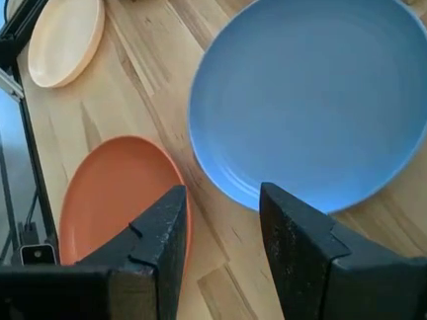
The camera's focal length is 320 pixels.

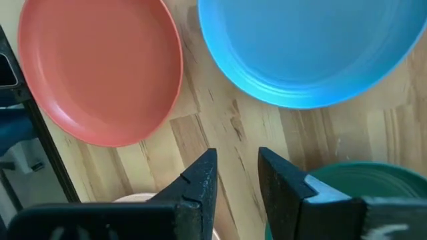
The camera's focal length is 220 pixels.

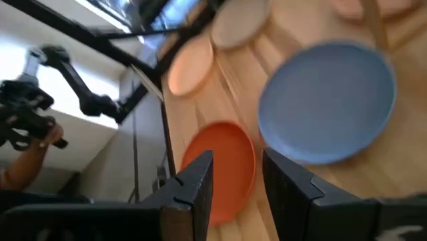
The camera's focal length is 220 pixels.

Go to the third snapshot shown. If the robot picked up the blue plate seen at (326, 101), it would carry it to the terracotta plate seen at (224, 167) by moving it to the left in the frame.
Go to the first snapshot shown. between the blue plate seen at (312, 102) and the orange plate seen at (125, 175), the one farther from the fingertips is the orange plate.
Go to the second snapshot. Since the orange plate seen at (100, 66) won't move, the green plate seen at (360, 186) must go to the left in the image to meet it.
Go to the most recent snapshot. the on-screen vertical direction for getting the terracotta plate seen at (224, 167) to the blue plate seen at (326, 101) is up
